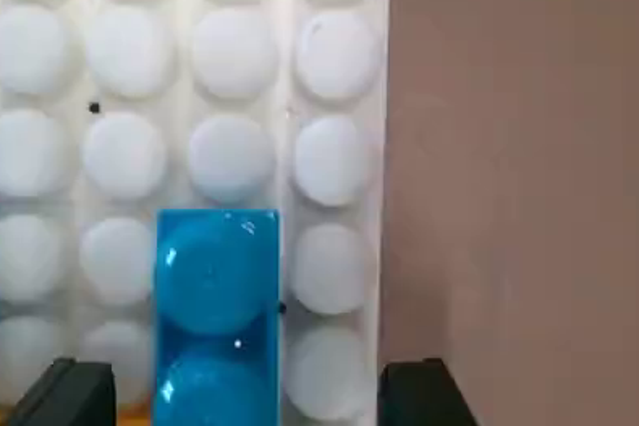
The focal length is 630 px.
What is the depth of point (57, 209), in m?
0.196
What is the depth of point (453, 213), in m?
0.220
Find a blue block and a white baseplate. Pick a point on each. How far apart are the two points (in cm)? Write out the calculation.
Blue block: at (214, 383), depth ≈ 14.0 cm
White baseplate: at (335, 25), depth ≈ 18.4 cm
Offset in the image plane ≈ 9.6 cm
Depth offset = 18.4 - 14.0 = 4.4 cm
Distance = sqrt(offset in the image plane^2 + depth offset^2) = sqrt(9.6^2 + 4.4^2) = 10.6 cm
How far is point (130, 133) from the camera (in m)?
0.188
